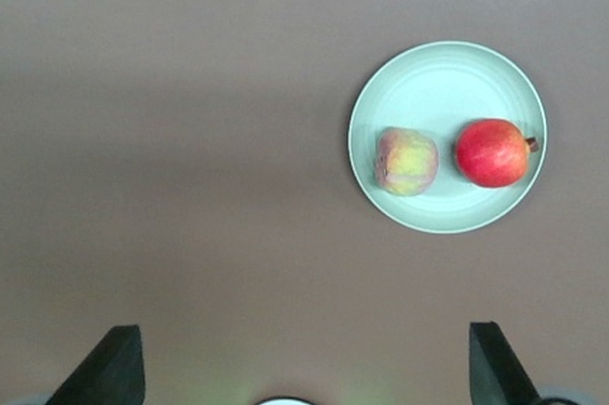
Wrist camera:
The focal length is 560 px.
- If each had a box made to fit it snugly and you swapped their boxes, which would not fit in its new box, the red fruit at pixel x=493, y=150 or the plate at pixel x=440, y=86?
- The plate
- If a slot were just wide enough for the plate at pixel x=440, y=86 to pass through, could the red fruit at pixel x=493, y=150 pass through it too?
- Yes
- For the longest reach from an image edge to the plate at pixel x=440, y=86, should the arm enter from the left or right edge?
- Left
